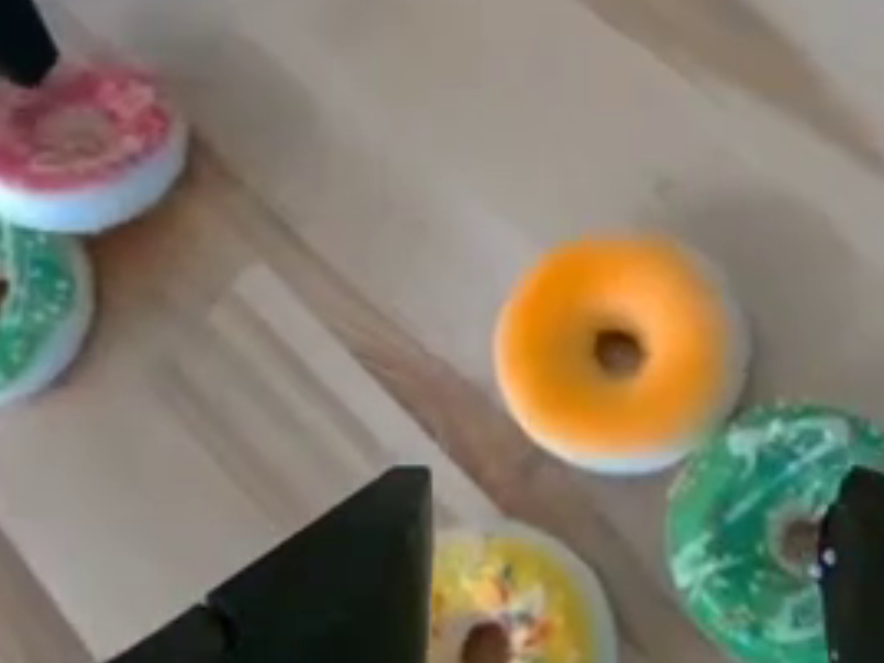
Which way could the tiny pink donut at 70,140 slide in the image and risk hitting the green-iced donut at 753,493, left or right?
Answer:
right
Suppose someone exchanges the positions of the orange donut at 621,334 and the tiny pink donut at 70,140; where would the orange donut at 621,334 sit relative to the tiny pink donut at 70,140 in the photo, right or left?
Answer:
left
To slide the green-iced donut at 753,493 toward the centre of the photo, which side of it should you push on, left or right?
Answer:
right
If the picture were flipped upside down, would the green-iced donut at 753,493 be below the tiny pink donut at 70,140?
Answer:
no
